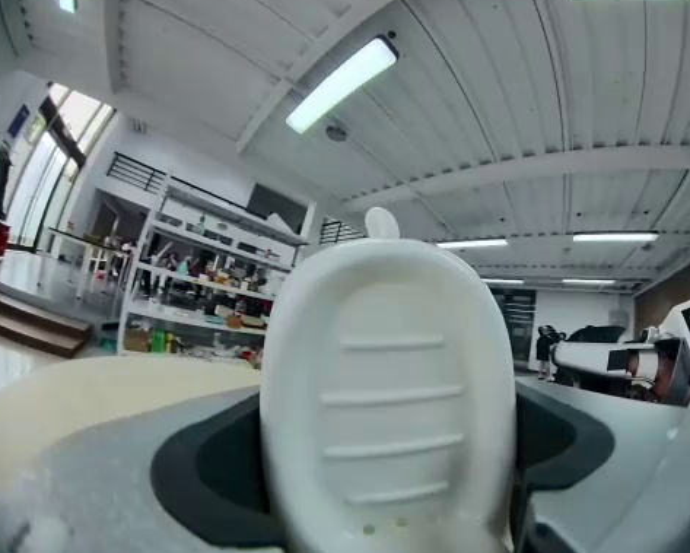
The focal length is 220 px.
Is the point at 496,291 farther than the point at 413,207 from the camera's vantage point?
Yes

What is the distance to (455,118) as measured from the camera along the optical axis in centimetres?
149.1

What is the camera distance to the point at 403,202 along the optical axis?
10.202 ft

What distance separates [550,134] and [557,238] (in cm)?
227.8

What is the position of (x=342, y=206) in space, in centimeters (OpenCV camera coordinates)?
(-6.8, -117.7, 364.4)

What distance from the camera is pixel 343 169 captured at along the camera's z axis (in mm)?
2754

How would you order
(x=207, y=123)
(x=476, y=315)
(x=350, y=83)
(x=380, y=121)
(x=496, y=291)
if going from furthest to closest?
(x=496, y=291) → (x=207, y=123) → (x=380, y=121) → (x=350, y=83) → (x=476, y=315)

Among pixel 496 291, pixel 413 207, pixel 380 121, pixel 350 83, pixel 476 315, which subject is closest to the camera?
pixel 476 315

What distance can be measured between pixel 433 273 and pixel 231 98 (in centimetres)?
279.0

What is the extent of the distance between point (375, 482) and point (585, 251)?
194.40 inches

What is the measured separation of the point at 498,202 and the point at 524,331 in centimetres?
393.9

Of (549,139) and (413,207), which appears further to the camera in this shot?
(413,207)

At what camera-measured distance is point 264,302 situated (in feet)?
12.224

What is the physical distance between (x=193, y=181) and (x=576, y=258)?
8294mm

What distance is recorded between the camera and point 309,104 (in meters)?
1.450

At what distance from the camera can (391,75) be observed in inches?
51.04

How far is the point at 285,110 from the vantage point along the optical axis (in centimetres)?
190.5

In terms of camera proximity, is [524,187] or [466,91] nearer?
[466,91]

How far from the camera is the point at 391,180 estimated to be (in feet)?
8.799

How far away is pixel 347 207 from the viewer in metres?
3.577

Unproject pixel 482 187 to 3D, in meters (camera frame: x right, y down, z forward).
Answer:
(1.626, -1.104, 2.236)

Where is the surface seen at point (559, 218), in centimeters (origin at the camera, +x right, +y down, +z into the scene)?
(293.8, -84.3, 214.0)

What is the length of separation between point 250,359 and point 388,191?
8.873 ft
